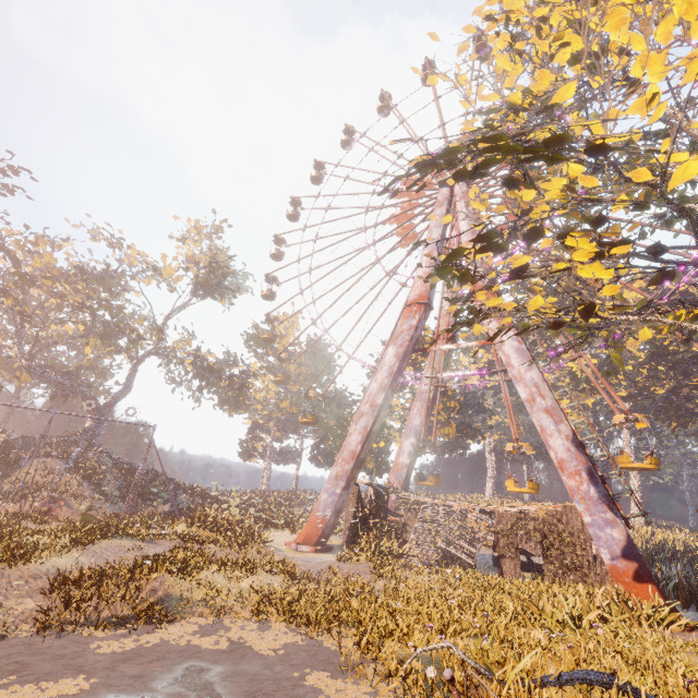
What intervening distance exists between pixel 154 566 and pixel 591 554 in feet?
57.3

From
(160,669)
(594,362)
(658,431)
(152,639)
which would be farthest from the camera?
(658,431)

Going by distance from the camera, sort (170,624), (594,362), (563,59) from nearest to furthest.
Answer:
(170,624) < (563,59) < (594,362)

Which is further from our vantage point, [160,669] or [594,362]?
[594,362]

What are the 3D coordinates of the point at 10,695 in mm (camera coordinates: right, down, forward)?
(-5359, 5480, 5523)

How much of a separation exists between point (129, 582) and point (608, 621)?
1499 cm

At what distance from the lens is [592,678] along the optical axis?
5.90 m

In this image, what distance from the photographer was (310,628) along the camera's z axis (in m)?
9.36

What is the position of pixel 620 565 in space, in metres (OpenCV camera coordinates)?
(9.97, 7.97, 12.84)

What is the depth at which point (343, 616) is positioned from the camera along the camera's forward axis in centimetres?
1055

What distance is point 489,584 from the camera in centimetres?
1390

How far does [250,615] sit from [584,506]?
13.2m

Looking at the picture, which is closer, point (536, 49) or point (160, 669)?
point (160, 669)

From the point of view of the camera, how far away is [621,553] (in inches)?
509

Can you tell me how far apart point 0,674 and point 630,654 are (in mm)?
12574

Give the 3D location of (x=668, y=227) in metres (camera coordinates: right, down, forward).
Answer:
(10.85, -4.13, 11.87)

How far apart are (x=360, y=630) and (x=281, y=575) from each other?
198 inches

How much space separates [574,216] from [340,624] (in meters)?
12.3

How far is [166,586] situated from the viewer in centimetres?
985

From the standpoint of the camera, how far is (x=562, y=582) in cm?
1541

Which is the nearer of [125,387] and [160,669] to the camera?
[160,669]

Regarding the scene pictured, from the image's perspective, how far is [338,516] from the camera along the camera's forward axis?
67.1 feet

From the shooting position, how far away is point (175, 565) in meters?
10.9
